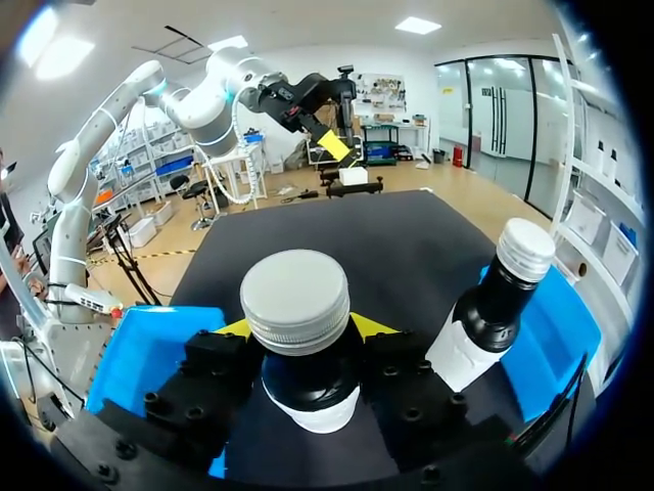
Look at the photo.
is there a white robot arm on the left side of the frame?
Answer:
Yes, a white robot arm rises up on the left.
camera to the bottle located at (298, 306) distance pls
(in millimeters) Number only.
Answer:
75
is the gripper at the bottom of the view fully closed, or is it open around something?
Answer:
It's not fully closed; its jaws are apart with an object between them.
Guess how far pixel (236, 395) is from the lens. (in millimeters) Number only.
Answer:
60
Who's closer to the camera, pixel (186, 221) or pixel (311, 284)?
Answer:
pixel (311, 284)
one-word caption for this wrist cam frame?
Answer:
Lab
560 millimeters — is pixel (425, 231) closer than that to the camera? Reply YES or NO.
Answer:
YES
